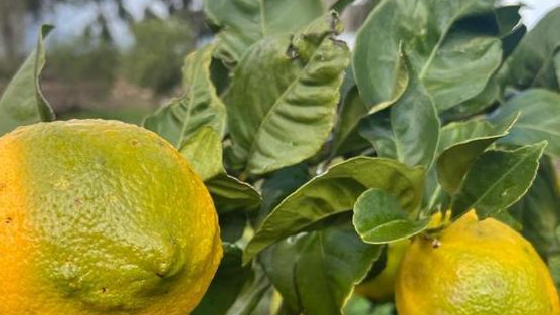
Q: Give me the range from the camera to the green leaf @ (x=337, y=197). Give it in m. Tell me briefly.
A: The depth of the green leaf @ (x=337, y=197) is 0.388 meters.
Q: At what distance from the camera does the ripe lemon @ (x=80, y=239) appear in m? Use a full sentence.
A: The image puts the ripe lemon @ (x=80, y=239) at a depth of 0.323 meters.
